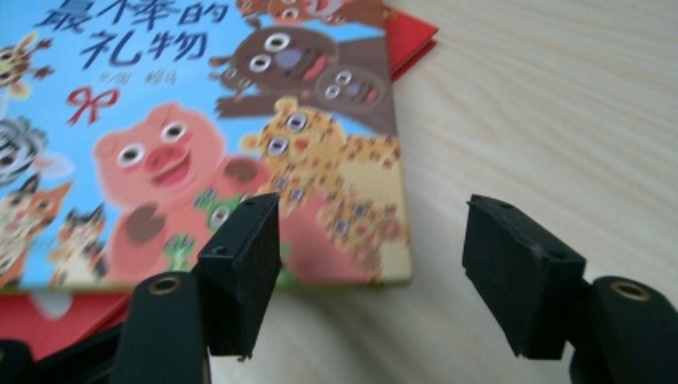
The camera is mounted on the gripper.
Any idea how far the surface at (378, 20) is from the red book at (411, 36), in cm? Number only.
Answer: 3.2
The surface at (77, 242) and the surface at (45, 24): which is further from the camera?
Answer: surface at (45, 24)
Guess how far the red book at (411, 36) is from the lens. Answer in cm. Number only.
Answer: 19.8
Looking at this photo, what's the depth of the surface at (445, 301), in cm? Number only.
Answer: 13.3
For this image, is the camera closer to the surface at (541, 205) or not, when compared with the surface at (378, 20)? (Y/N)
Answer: Y
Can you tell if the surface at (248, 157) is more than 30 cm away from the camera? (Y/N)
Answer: N
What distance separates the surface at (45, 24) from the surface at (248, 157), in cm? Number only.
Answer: 14.8
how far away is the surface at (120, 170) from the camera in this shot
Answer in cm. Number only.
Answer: 13.4
